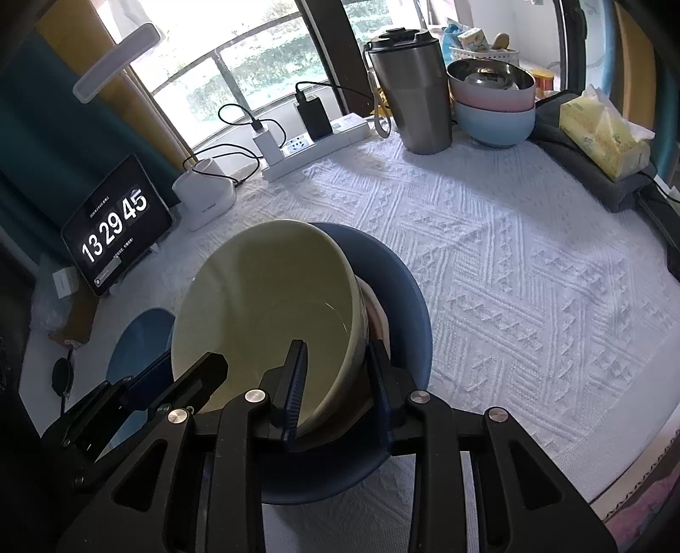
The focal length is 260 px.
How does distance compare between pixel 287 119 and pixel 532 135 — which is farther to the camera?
pixel 287 119

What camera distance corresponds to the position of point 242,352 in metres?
0.160

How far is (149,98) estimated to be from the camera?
0.278m

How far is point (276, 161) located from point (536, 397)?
1.380 feet

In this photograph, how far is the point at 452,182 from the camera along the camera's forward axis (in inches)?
10.21

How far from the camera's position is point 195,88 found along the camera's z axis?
4.194 ft

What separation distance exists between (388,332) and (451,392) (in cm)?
7.9

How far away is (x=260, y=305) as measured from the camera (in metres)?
0.168

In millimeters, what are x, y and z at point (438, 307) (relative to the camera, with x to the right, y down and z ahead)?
(79, 23, 192)

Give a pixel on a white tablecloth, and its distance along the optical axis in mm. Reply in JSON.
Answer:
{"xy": [531, 272], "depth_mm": 174}

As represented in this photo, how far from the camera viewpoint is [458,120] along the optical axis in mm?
268

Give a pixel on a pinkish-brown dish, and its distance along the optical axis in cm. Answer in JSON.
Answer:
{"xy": [376, 315], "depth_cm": 13.2}

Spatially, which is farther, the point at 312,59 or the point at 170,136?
the point at 312,59

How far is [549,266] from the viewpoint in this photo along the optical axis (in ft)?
0.556

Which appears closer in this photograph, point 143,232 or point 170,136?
point 170,136

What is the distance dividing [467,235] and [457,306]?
0.239ft

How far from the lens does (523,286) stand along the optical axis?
0.172m

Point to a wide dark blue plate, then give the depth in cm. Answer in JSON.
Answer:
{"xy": [408, 306], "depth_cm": 11.8}

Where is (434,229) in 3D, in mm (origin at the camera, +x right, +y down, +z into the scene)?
(93, -46, 234)

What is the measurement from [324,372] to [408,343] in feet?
0.175
